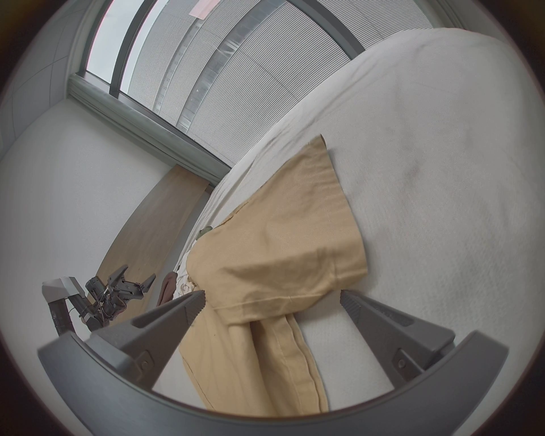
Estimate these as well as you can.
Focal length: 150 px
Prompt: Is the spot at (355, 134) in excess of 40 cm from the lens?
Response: no

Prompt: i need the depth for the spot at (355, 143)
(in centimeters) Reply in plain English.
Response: In camera coordinates, the spot at (355, 143) has a depth of 16.6 cm.

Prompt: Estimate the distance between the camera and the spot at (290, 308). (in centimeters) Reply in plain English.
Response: The camera's distance to the spot at (290, 308) comes out to 10.0 cm.

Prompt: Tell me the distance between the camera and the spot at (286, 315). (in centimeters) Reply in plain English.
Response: The estimated depth of the spot at (286, 315) from the camera is 11.1 cm.

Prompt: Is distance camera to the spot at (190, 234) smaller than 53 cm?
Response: no

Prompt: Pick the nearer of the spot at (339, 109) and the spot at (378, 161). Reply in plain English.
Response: Of the spot at (339, 109) and the spot at (378, 161), nearest the camera position is the spot at (378, 161).

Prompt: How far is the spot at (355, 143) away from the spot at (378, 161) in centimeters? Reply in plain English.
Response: The direct distance between the spot at (355, 143) and the spot at (378, 161) works out to 6.0 cm.

